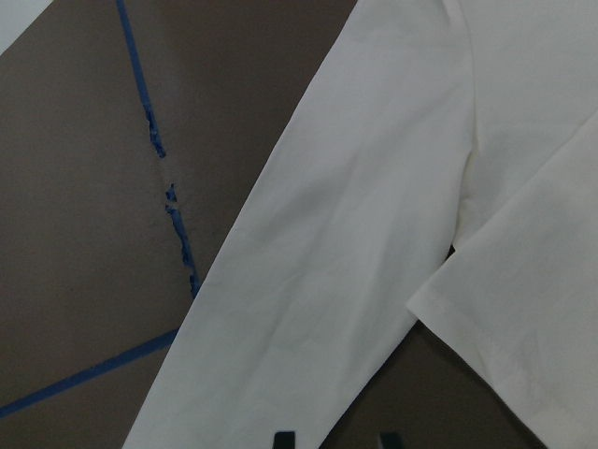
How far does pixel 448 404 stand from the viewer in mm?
235

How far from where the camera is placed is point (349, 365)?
10.45 inches

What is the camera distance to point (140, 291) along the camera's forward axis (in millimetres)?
361

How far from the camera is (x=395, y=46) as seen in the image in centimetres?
27.8

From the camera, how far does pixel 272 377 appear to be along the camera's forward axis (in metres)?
0.29

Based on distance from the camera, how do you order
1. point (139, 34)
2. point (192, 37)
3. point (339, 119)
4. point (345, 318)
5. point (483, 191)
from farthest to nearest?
point (139, 34) > point (192, 37) > point (339, 119) > point (345, 318) > point (483, 191)

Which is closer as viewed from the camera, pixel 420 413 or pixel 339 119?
pixel 420 413

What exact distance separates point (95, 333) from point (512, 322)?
334 mm

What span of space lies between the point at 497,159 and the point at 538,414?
5.26 inches

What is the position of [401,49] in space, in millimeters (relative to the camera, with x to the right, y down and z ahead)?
(65, -111, 276)

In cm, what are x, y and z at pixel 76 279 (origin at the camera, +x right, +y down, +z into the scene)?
(-20.9, 5.2, 40.4)

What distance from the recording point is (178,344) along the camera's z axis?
33.3 cm

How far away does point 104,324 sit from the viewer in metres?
0.38

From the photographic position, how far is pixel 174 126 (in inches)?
14.47

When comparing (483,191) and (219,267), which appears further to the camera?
(219,267)

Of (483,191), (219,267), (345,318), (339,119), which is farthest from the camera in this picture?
(219,267)

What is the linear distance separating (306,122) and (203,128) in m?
0.10

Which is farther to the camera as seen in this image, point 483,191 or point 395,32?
point 395,32

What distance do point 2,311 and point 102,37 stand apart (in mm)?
305

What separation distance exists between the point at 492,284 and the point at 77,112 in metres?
0.41

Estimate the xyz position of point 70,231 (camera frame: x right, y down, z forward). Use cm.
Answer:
(-22.1, 0.8, 41.6)

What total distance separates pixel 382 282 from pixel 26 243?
385mm

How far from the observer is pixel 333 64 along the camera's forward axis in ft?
0.98
